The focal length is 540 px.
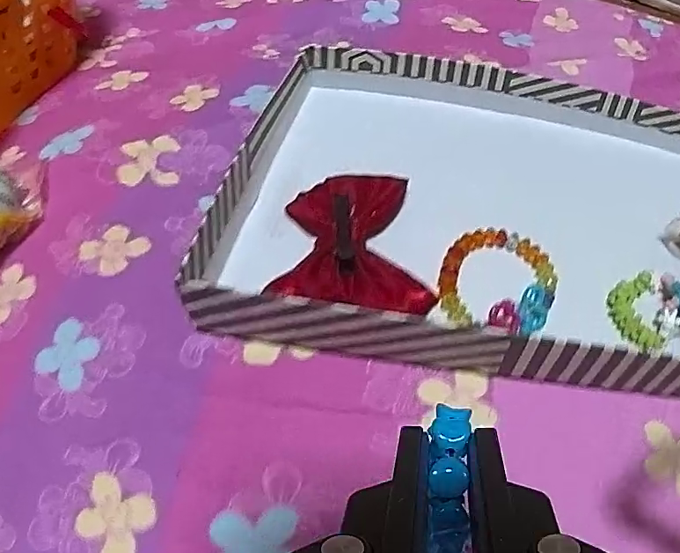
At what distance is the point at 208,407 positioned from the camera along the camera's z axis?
232 millimetres

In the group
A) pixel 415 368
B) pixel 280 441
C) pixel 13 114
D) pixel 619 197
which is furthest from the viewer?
pixel 13 114

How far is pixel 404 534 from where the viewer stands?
76 millimetres

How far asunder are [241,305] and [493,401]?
119mm

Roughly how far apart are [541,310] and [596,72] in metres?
0.283

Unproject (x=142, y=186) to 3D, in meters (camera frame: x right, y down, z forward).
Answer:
(-0.128, -0.058, 0.330)

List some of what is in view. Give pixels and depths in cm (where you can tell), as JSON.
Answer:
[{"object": "red bow", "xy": [350, 251], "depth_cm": 25.8}, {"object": "green bracelet", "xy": [636, 304]}, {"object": "pink flowered cloth", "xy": [99, 411], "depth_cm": 23.0}, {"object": "blue bead bracelet", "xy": [449, 473]}, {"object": "orange bead bracelet", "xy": [495, 277]}]

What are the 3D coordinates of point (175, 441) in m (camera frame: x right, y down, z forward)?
(-0.073, 0.069, 0.221)

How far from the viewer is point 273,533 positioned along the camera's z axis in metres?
0.194

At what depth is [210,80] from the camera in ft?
1.372

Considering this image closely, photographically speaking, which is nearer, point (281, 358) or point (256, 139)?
point (281, 358)

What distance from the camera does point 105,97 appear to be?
41.1cm

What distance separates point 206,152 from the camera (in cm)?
34.0

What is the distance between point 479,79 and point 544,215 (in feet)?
0.393

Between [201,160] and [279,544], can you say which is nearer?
[279,544]

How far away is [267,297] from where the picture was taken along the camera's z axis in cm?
22.2

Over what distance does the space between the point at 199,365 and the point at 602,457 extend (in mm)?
188

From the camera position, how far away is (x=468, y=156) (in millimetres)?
339
